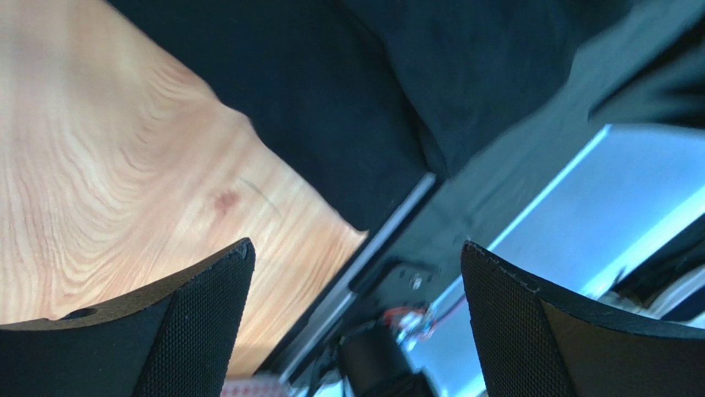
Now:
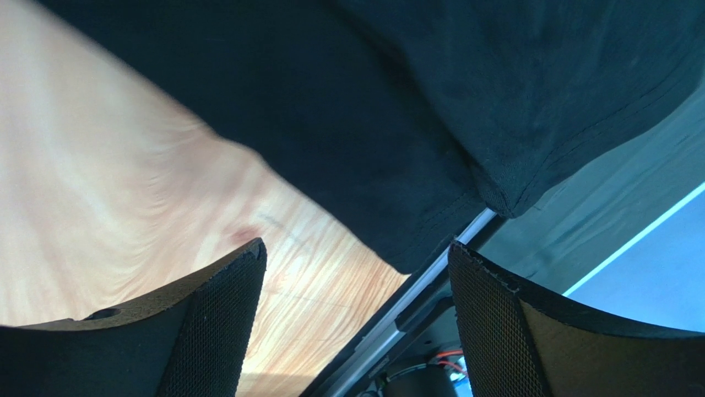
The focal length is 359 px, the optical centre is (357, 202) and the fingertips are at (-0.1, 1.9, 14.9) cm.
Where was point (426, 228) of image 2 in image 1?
[382, 193]
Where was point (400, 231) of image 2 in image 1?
[361, 195]
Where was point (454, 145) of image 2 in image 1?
[405, 117]
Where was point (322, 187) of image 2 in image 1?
[301, 152]
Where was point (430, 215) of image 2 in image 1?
[386, 181]
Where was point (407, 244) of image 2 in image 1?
[366, 208]
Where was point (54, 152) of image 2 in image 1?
[58, 114]
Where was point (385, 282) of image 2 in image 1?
[343, 245]
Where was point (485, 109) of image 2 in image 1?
[433, 88]
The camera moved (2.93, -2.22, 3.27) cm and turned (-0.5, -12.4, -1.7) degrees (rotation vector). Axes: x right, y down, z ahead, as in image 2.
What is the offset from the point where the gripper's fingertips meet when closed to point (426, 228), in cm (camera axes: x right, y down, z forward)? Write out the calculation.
In image 1: (382, 193)
Lens distortion: small
Corrected for the turn = (382, 193) rotated by (0.5, 12.4, 1.7) degrees = (463, 191)
Disparity in x = 463 - 426 = 37 px
Pixels from centre = 463 - 357 = 106 px
Depth = (focal length * move right - pixels from centre * move ahead) / disparity = (359 * 2.93 - 106 * 3.27) / 37 = (1051.87 - 346.62) / 37 = 705.25 / 37 = 19.1 cm
Right of the camera = (x - centre x) * depth / focal length = (426 - 357) * 19.1 / 359 = 3.7 cm
Down from the camera = (y - centre y) * depth / focal length = (228 - 202) * 19.1 / 359 = 1.4 cm
Offset = (right, down, depth) - fingertips = (3.7, 1.4, 19.1) - (-0.1, 1.9, 14.9) = (3.8, -0.5, 4.2) cm
Between the fingers? no
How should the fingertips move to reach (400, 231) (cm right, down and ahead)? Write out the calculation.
In image 1: (361, 195)
Lens distortion: small
Corrected for the turn = (361, 195) rotated by (0.5, 12.4, 1.7) degrees = (440, 193)
Disparity in x = 440 - 400 = 40 px
Pixels from centre = 440 - 357 = 83 px
Depth = (focal length * move right - pixels from centre * move ahead) / disparity = (359 * 2.93 - 83 * 3.27) / 40 = (1051.87 - 271.41) / 40 = 780.46 / 40 = 19.5 cm
Right of the camera = (x - centre x) * depth / focal length = (400 - 357) * 19.5 / 359 = 2.3 cm
Down from the camera = (y - centre y) * depth / focal length = (231 - 202) * 19.5 / 359 = 1.6 cm
Offset = (right, down, depth) - fingertips = (2.3, 1.6, 19.5) - (-0.1, 1.9, 14.9) = (2.4, -0.3, 4.6) cm
Between the fingers? no
